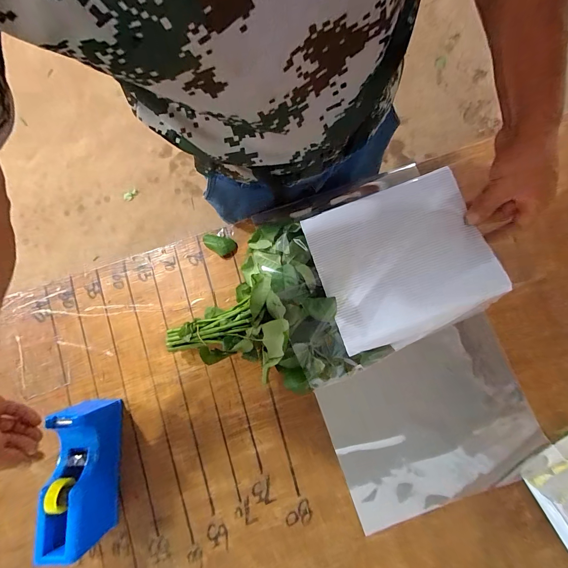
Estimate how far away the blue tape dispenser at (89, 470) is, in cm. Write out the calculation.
Edges: (83, 401), (72, 564)
Actual size ≈ 25.3 cm
Size in pixels = √((83 - 72)² + (564 - 401)²) = 163 px
Focal length ≈ 310 px
Depth = focal length × actual size / size in pixels = 310 × 25.3 / 163 = 48.1 cm
